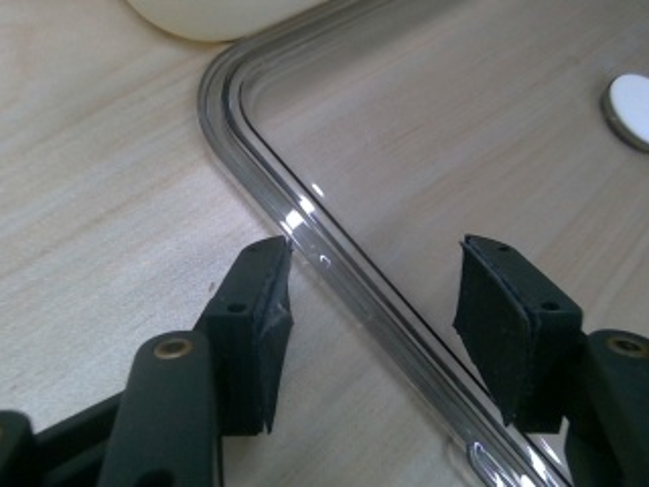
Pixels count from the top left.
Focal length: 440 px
depth check: the spot at (439, 291) beyond the spot at (61, 283)?
=> Yes
Depth reading at the spot at (497, 463)? Use a full sentence.
=> The distance between the lens and the spot at (497, 463) is 4.3 inches.
For this image, determine the depth of the spot at (155, 449). Use a full sentence.
=> The camera is separated from the spot at (155, 449) by 1.9 inches.
For this image, determine the depth of the spot at (430, 84). Use a full sentence.
=> Measured from the camera, the spot at (430, 84) is 6.1 inches away.
How far are the spot at (497, 463) and the spot at (439, 291) from each other? Use a full sentence.
=> In the real scene, the spot at (497, 463) and the spot at (439, 291) are separated by 1.8 inches, point to point.
camera to the spot at (118, 337) distance pls
Use a full sentence.
=> From where the picture was taken, the spot at (118, 337) is about 4.0 inches away.
